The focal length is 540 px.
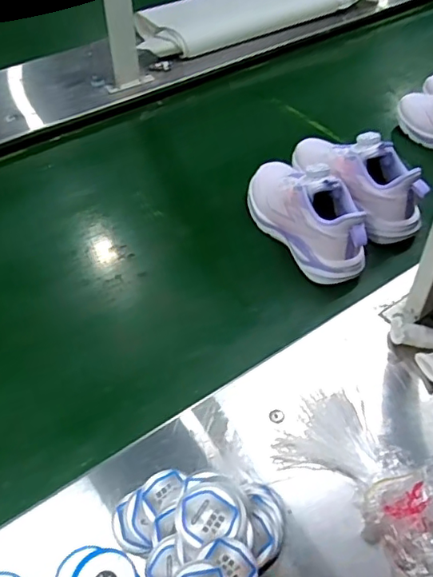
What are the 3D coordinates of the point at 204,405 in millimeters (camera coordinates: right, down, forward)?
(-11, 112, 515)

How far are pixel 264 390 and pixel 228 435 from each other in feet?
0.20

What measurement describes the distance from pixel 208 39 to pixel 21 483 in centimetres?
84.3

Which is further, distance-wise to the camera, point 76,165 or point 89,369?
point 76,165

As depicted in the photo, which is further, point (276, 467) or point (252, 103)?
point (252, 103)

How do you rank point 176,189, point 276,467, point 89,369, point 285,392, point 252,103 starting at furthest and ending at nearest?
point 252,103, point 176,189, point 89,369, point 285,392, point 276,467

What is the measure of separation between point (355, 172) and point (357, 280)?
0.460 feet

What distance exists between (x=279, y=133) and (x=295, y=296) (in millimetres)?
346

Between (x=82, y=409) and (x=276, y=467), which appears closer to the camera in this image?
(x=276, y=467)

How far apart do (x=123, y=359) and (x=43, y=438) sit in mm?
116

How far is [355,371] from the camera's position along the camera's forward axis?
0.54 m

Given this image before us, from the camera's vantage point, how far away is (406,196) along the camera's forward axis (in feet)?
2.14

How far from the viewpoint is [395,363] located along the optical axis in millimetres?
547

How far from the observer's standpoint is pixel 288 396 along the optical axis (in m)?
0.52

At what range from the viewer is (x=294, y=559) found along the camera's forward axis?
56.7cm

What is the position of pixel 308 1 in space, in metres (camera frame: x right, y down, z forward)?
(0.191, -0.596, 1.104)

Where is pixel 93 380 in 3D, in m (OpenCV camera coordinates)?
(-0.133, 0.098, 0.577)

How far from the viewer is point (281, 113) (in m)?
0.92

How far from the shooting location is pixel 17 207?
75.2cm

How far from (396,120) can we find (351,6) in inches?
16.39

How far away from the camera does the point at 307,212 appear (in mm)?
624

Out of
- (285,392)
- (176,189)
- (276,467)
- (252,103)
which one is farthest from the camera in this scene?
(252,103)

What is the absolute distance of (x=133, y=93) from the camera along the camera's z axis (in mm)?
954
